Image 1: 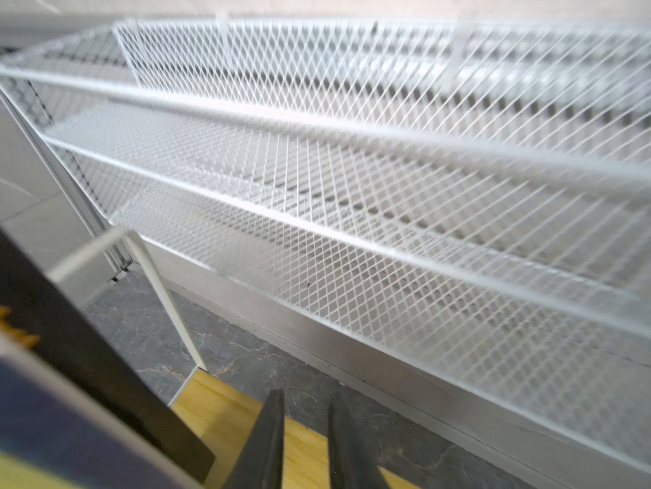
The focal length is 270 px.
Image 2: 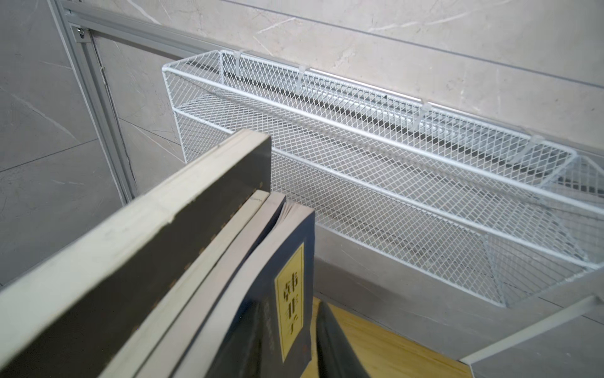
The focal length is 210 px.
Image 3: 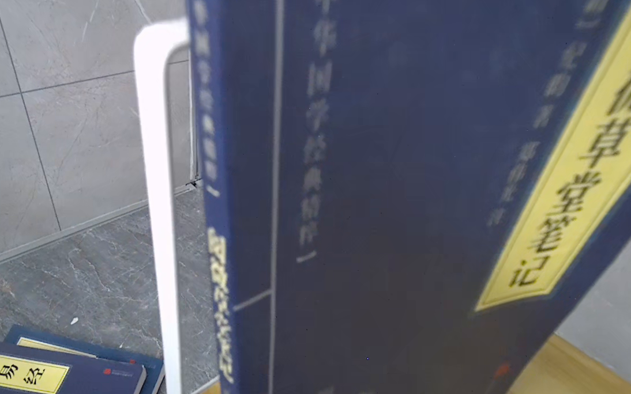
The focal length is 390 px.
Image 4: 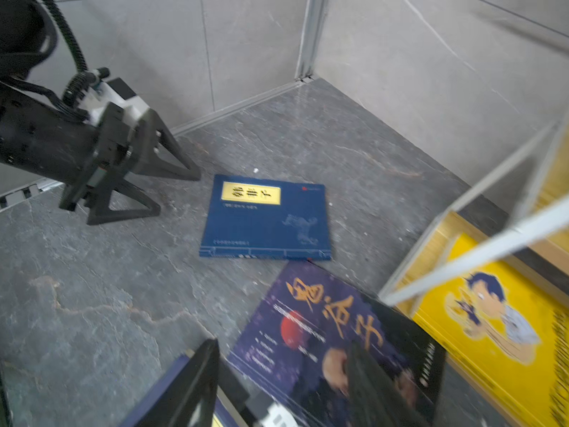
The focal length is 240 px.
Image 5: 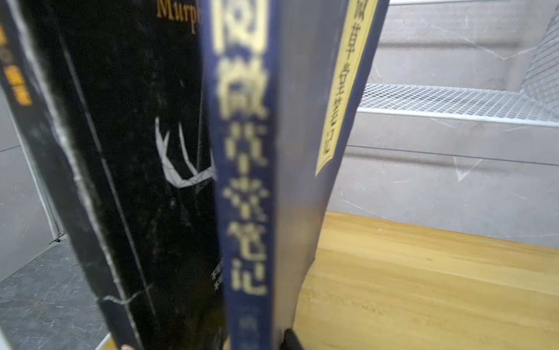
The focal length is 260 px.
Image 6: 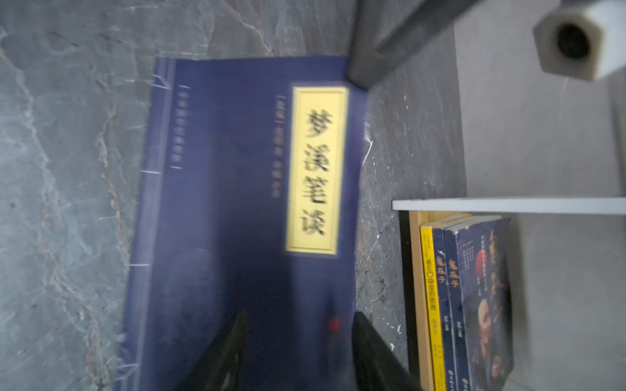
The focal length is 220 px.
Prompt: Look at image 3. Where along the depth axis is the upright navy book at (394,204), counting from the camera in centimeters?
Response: 8.5

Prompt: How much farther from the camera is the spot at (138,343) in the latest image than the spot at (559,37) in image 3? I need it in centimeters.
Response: 3.1

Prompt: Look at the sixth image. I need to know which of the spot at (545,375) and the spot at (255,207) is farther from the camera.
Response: spot at (545,375)

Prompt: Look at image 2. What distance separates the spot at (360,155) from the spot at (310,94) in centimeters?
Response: 11.7

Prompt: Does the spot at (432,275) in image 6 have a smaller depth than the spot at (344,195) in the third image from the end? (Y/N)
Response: Y

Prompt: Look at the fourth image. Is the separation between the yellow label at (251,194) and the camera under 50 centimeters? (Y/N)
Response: Y

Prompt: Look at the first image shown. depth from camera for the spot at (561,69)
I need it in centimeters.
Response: 13.7

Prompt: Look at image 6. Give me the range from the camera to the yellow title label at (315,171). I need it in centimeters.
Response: 10.9

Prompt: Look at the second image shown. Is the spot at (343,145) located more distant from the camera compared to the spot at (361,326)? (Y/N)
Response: Y

